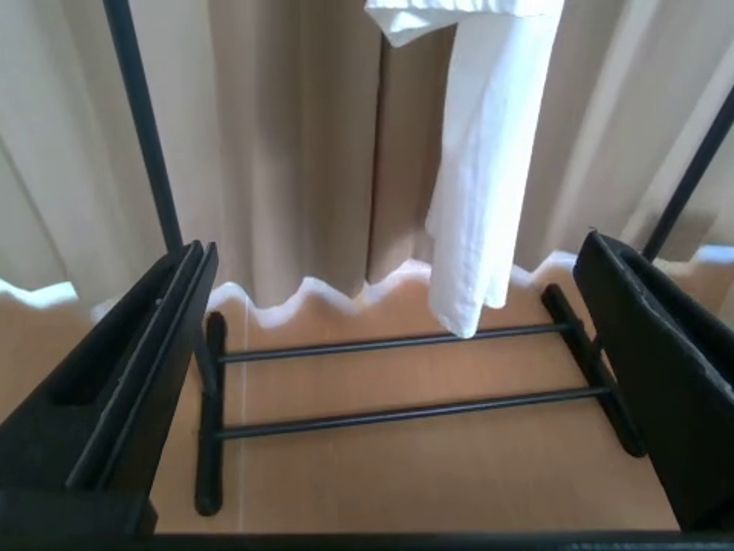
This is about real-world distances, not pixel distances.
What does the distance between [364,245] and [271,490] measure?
0.498 m

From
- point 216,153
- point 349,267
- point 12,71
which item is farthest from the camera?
point 349,267

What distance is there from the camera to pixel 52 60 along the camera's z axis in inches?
29.28

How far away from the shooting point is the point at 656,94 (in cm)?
96.7

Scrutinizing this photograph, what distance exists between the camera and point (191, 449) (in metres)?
0.852

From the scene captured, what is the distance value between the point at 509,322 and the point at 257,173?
63.3 centimetres

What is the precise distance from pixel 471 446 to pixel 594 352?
1.105 feet

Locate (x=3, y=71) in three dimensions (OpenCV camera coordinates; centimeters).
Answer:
(-54.3, -30.5, 73.1)

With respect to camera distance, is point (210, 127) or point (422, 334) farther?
point (422, 334)

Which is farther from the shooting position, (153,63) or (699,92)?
(699,92)

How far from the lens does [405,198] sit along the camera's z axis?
1.031 m

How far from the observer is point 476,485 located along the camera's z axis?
832 millimetres

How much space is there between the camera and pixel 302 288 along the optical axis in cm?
115.6

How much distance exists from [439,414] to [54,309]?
86.0 centimetres

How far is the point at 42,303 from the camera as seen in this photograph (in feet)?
3.588

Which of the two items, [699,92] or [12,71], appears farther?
[699,92]

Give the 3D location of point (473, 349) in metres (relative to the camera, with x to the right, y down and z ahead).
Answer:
(0.223, 0.156, 1.054)

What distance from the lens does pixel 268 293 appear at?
107.6cm

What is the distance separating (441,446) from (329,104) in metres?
0.629

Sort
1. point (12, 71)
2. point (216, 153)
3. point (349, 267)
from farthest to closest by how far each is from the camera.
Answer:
point (349, 267), point (216, 153), point (12, 71)

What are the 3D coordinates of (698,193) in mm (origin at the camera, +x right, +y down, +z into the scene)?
(751, -186, 1136)

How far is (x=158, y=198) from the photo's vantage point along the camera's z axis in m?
0.605

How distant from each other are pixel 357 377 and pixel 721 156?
90.1 centimetres
